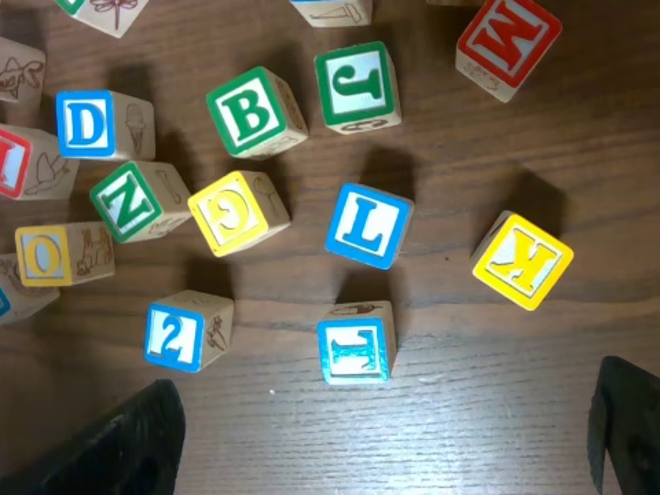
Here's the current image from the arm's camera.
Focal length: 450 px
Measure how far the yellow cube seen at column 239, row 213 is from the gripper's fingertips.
129 millimetres

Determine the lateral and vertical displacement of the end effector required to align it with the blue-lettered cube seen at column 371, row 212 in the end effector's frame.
left by 2 millimetres, up by 5 millimetres

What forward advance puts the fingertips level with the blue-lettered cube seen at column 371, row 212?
105 millimetres

